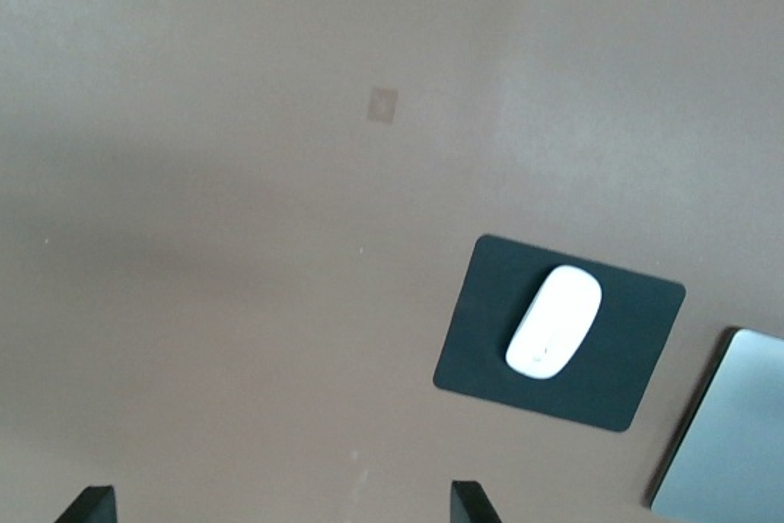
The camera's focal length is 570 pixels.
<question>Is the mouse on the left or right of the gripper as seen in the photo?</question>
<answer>right</answer>
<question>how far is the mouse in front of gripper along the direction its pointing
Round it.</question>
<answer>0.36 meters</answer>
